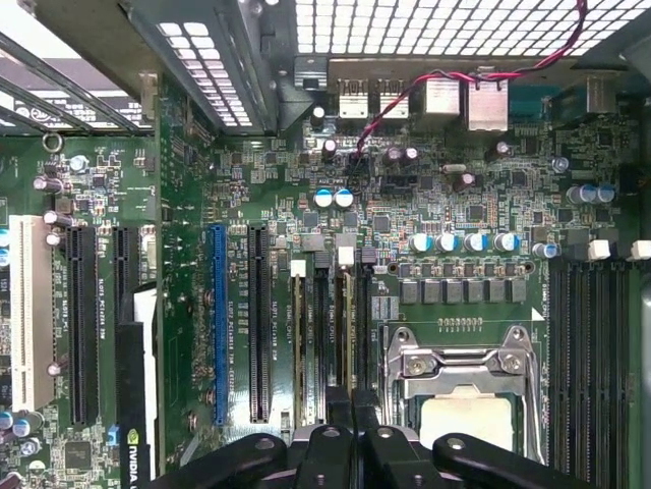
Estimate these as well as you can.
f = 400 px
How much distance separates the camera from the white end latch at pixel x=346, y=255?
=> approximately 6.8in
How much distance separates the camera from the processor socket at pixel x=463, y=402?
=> approximately 7.4in
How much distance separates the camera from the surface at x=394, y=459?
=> approximately 3.5in
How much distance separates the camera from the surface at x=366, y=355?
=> approximately 7.4in
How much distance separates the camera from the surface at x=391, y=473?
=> approximately 3.2in
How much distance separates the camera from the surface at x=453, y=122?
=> approximately 6.9in
